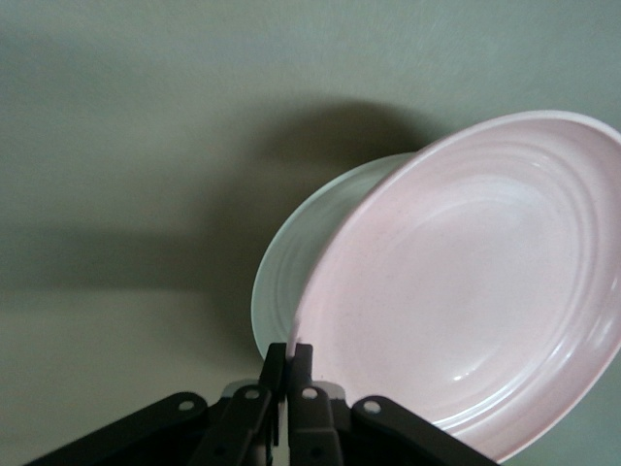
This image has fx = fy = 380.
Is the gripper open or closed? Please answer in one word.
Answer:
Closed
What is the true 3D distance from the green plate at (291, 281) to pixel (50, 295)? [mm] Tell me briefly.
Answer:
Roughly 138 millimeters.
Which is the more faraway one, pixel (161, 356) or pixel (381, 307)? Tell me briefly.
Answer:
Pixel (161, 356), by depth.
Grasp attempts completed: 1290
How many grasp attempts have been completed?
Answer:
A total of 1290 grasp attempts have been completed.
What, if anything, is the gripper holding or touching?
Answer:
The gripper is gripping the rim of a pink plate.
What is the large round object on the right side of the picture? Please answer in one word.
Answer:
Plate
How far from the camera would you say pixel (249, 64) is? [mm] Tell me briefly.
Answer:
186 millimeters.
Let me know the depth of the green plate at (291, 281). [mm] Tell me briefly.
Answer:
223 millimeters, roughly.
